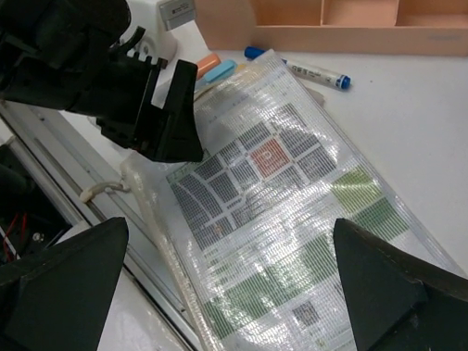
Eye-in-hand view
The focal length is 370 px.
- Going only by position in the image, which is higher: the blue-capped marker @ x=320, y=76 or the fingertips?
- the blue-capped marker @ x=320, y=76
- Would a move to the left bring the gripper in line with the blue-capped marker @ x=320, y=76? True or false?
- false
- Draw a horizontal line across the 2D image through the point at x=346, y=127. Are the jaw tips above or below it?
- below
